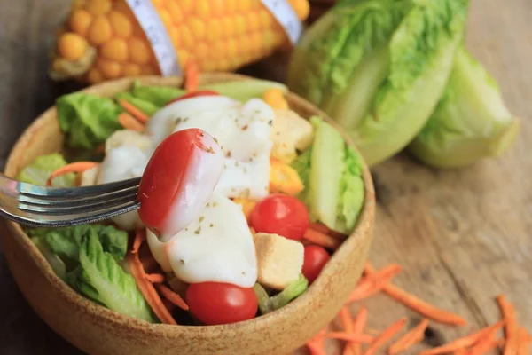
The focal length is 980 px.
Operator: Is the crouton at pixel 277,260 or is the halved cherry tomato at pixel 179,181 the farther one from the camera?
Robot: crouton
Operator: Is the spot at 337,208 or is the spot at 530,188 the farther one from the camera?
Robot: spot at 530,188
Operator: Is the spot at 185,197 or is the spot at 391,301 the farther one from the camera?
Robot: spot at 391,301
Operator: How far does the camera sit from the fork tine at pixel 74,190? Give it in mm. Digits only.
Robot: 321
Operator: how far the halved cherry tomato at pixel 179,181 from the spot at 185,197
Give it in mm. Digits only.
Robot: 5
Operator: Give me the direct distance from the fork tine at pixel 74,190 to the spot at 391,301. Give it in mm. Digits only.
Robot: 140
